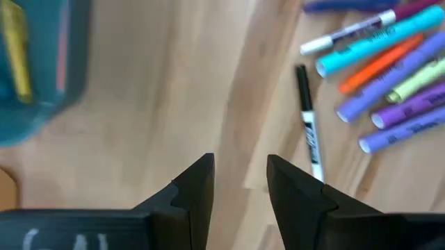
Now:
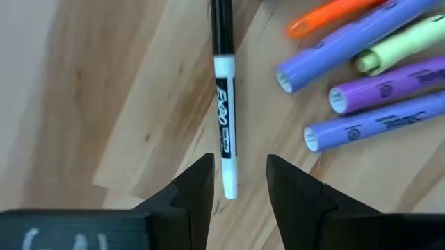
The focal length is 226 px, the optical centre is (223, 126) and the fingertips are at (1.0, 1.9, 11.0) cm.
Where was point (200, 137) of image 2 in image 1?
[297, 153]
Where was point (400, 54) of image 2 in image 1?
[413, 89]
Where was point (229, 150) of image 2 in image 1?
[317, 159]
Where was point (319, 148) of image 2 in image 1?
[370, 151]
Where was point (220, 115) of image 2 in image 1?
[309, 140]
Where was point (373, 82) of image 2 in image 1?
[398, 107]
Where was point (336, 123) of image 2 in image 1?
[379, 134]
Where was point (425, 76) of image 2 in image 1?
[433, 98]
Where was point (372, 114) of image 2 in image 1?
[402, 125]
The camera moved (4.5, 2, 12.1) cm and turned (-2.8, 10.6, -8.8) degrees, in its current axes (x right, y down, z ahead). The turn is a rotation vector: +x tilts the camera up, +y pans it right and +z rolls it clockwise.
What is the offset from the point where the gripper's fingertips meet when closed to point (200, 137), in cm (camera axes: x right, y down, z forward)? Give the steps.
Same point in image 1: (297, 153)
Lens distortion: small
With the camera's turn undone = (297, 153) rotated by (2.8, -10.6, 8.8) degrees = (249, 148)
Disparity in x = 249 - 200 = 49 px
Pixels from centre = 249 - 223 = 26 px
Depth = (focal length * move right - pixels from centre * move ahead) / disparity = (226 * 4.5 - 26 * 12.1) / 49 = (1017 - 314.6) / 49 = 702.4 / 49 = 14.3 cm
Right of the camera = (x - centre x) * depth / focal length = (200 - 223) * 14.3 / 226 = -1.5 cm
Down from the camera = (y - centre y) * depth / focal length = (137 - 126) * 14.3 / 226 = 0.7 cm
Offset = (right, down, depth) - fingertips = (-1.5, 0.7, 14.3) - (1.0, 1.9, 11.0) = (-2.5, -1.2, 3.3) cm
Between the fingers? no
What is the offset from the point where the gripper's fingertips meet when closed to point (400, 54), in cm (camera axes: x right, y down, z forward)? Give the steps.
Same point in image 1: (413, 89)
Lens distortion: small
With the camera's turn undone = (413, 89) rotated by (2.8, -10.6, 8.8) degrees = (355, 106)
Disparity in y = 106 - 54 = 52 px
Pixels from centre = 106 - 126 = -20 px
Depth = (focal length * move down - pixels from centre * move ahead) / disparity = (226 * 2 - (-20) * 12.1) / 52 = (452 - (-242)) / 52 = 694 / 52 = 13.3 cm
Right of the camera: about 10.6 cm
Down from the camera: about -4.3 cm
Offset = (right, down, depth) - fingertips = (10.6, -4.3, 13.3) - (1.0, 1.9, 11.0) = (9.6, -6.2, 2.3) cm
Between the fingers? no
